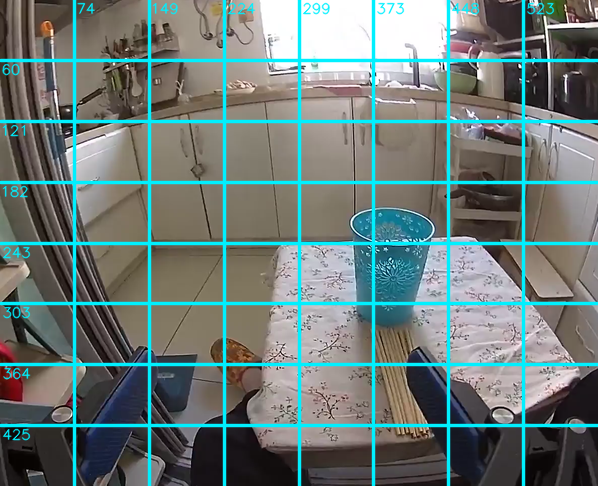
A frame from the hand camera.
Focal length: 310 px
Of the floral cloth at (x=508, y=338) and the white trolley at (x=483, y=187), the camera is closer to the floral cloth.
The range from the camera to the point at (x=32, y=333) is 0.308 metres.
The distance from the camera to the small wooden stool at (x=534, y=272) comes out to 0.823 metres.
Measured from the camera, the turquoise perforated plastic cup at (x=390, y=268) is 0.418 metres away.
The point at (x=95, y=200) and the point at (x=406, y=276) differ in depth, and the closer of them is the point at (x=406, y=276).
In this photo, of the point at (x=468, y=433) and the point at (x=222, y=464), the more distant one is the point at (x=222, y=464).
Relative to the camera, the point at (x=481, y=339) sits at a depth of 0.418 metres.
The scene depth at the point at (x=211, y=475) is 0.277 metres.
